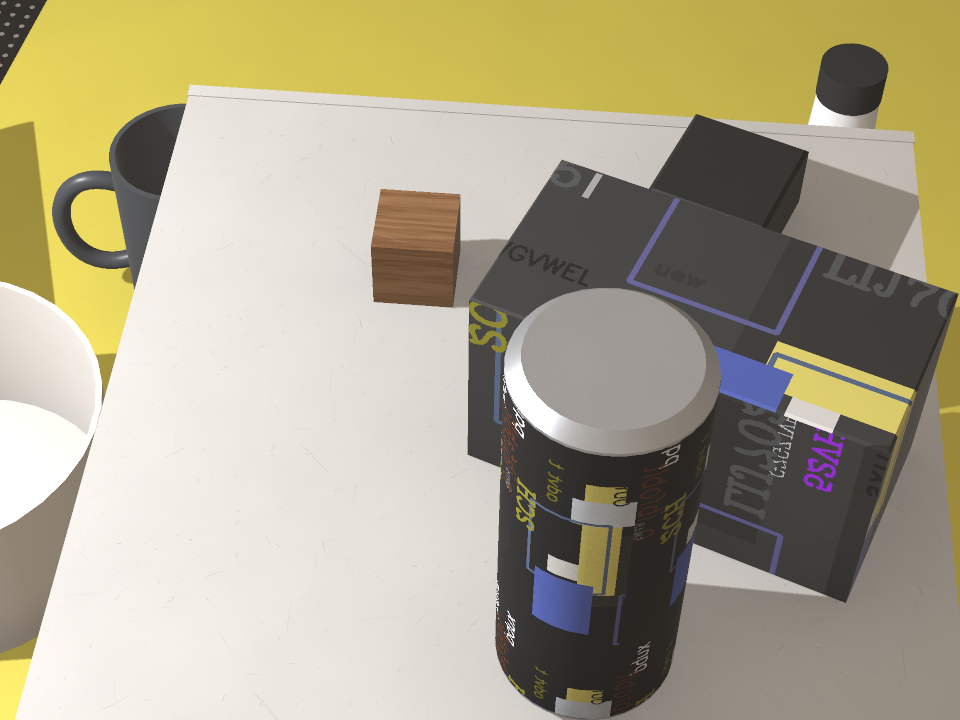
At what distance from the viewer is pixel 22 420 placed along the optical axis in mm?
980

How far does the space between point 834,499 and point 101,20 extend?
2.624 ft

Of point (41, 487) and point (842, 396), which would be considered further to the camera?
point (41, 487)

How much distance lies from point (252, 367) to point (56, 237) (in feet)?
1.608

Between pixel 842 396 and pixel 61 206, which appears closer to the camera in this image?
pixel 842 396

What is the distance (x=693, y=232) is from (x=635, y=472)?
0.447ft

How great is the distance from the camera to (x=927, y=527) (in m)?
0.579

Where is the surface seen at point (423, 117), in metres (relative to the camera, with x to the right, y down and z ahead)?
(-0.021, -0.092, 0.699)

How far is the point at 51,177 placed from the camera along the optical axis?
3.624 feet

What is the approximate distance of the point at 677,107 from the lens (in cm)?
115.1

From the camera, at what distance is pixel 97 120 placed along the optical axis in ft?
3.731

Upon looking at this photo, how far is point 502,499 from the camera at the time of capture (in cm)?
48.2

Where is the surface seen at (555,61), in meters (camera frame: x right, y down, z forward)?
(0.048, -0.191, 1.178)

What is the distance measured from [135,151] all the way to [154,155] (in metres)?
0.016

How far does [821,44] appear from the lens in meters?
1.191

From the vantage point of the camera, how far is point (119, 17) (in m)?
1.201

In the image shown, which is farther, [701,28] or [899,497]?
[701,28]

